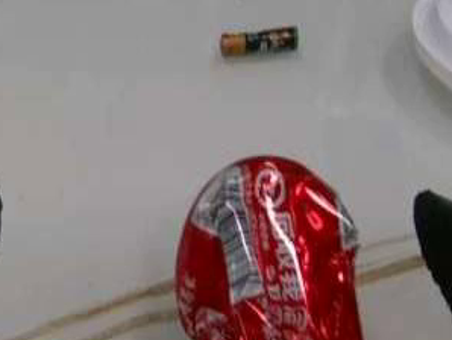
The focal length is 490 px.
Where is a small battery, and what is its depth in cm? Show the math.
Pixel: (276, 40)
Opposite edges: (220, 45), (298, 37)
Apparent size = sqrt((298 - 220)**2 + (45 - 37)**2) = 78 px
True size ~ 4.4 cm
Distance from the camera = focal length * true size / apparent size = 490 * 4.4 / 78 = 27.6 cm
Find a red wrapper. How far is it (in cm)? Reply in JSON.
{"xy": [267, 295], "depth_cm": 13.5}
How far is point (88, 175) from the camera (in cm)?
23.7
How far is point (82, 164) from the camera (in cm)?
24.1
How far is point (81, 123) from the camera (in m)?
0.258
